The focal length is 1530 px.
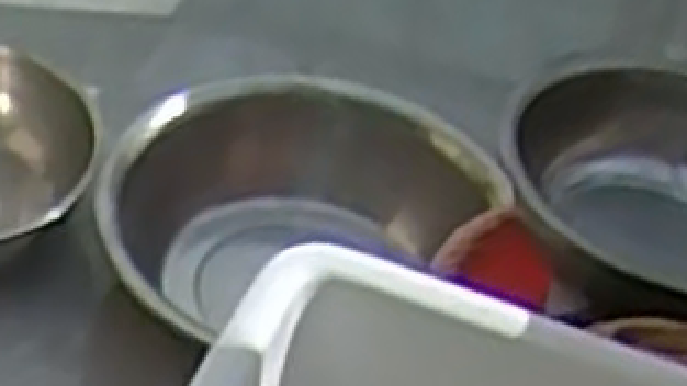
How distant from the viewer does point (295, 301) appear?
97.4 cm

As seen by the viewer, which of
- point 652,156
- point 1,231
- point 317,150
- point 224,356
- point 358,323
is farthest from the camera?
point 317,150

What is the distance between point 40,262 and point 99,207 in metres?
0.082

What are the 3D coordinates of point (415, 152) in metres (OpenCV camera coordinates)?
(0.076, -0.043, 1.644)

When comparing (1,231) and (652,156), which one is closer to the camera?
(652,156)

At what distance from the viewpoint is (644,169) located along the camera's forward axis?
133.1cm

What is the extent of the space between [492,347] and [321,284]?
4.61 inches

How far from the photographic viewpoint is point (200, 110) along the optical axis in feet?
5.384

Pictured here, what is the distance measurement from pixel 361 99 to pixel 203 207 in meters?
0.210

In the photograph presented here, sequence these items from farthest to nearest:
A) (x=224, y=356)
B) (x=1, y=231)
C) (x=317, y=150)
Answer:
(x=317, y=150) > (x=1, y=231) > (x=224, y=356)

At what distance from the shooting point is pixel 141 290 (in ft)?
4.769

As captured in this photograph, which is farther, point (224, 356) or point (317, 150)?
point (317, 150)

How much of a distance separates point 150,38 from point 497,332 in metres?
1.231

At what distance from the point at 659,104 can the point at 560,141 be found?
88 mm

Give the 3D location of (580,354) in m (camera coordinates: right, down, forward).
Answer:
(0.150, 0.103, 0.984)

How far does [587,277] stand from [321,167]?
0.505 meters

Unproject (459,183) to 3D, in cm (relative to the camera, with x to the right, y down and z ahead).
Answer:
(12.3, -1.0, 164.5)

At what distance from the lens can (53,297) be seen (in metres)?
1.537

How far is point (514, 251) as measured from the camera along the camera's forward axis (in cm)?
132.1

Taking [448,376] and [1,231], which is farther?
[1,231]

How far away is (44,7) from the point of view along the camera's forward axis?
6.429ft

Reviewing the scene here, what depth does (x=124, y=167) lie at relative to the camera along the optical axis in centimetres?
163.6

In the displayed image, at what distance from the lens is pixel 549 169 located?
1.350 m
